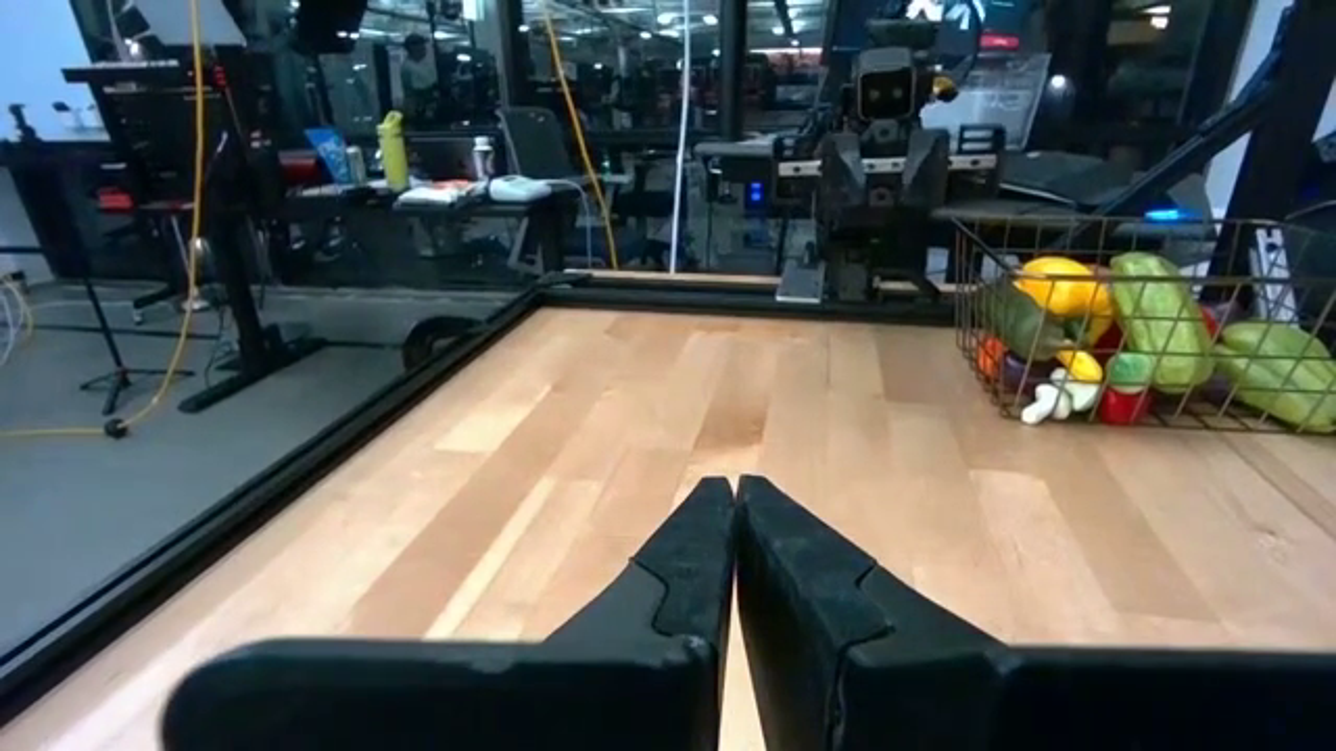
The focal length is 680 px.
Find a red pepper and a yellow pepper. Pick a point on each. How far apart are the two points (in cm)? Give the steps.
Red pepper: at (1124, 407), depth ≈ 50.3 cm
Yellow pepper: at (1092, 303), depth ≈ 51.9 cm
Difference across the image ≈ 8.1 cm
Depth difference = 51.9 - 50.3 = 1.6 cm
Total distance = √(difference across the image² + depth difference²) = √(8.1² + 1.6²) = 8.3 cm
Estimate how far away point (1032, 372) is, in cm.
52.4
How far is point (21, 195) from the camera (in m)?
3.49
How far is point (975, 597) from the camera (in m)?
0.35
